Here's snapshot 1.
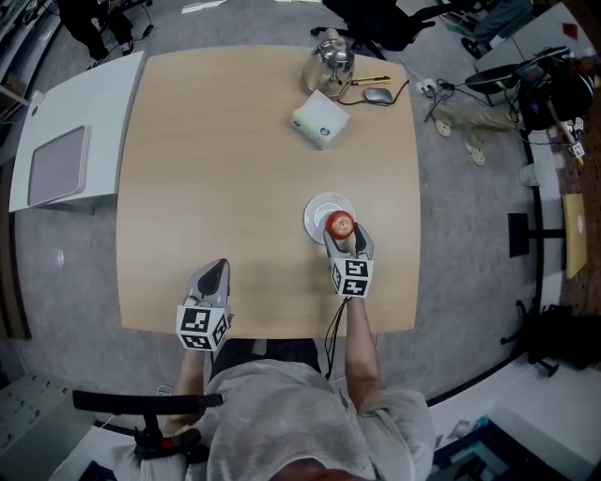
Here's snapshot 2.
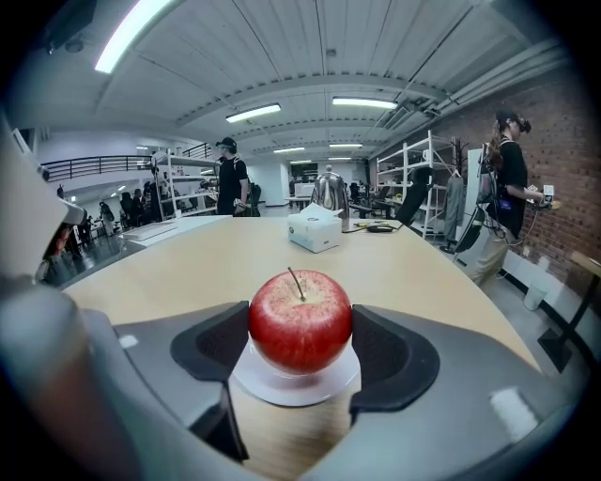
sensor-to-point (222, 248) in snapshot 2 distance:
15.8 inches.
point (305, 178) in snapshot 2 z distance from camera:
200.4 inches.
